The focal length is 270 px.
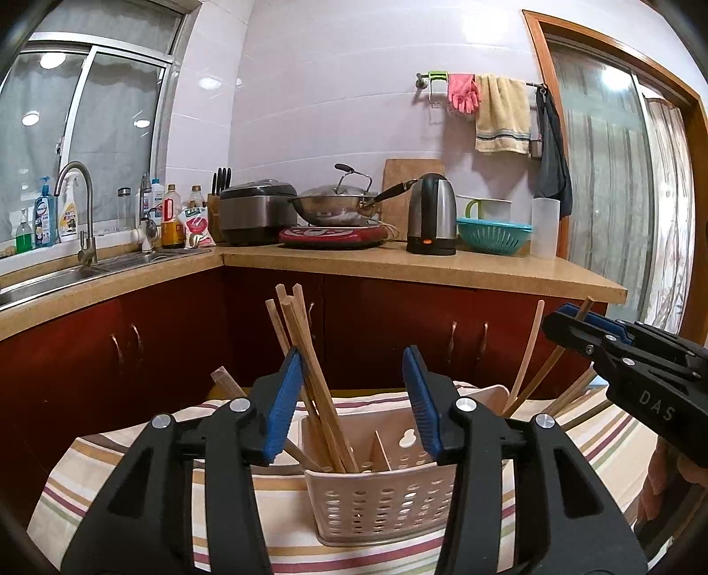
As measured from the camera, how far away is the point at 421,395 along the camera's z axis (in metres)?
0.087

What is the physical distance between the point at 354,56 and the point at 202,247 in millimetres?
1166

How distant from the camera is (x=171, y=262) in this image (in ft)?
2.130

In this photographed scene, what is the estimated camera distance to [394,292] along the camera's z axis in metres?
0.625

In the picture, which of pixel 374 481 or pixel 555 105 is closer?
pixel 374 481

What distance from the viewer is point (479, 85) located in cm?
79.2

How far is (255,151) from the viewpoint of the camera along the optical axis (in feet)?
4.332

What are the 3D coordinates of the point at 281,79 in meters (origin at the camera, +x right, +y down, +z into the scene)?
(-0.412, -1.158, 1.172)

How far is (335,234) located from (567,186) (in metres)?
0.892

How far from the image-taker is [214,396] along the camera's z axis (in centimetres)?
43.4

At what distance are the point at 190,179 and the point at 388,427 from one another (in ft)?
4.852

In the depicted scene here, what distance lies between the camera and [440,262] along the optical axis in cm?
62.8

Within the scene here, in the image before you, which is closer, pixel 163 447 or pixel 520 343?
pixel 163 447

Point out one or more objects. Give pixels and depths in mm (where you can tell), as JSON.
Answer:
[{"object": "L-shaped counter", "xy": [443, 270], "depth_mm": 565}, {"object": "striped cloth", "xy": [108, 466]}, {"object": "pale perforated utensil holder", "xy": [381, 509], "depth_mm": 157}]

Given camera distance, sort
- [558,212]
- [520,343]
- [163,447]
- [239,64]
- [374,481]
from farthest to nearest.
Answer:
[239,64]
[558,212]
[520,343]
[374,481]
[163,447]

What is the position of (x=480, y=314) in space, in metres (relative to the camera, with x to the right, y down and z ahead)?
(0.282, 0.066, 0.566)

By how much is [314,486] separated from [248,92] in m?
1.824

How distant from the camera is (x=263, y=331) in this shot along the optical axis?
0.811 meters
